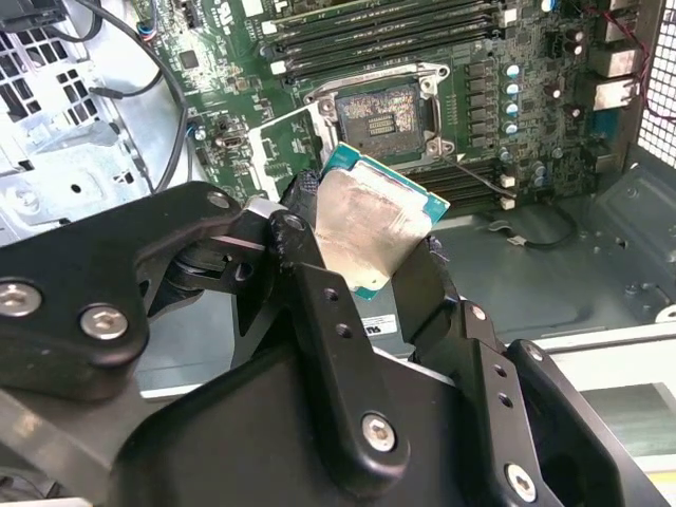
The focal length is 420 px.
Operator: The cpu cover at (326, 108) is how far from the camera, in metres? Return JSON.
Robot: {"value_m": 0.296}
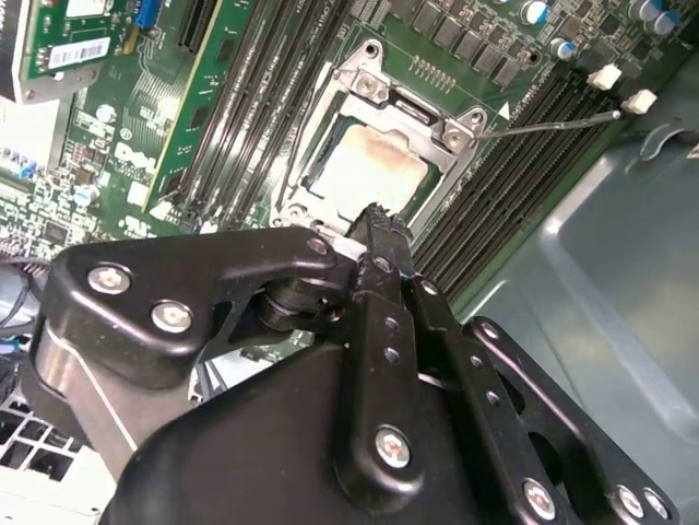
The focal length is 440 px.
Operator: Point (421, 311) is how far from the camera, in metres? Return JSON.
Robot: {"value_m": 0.113}
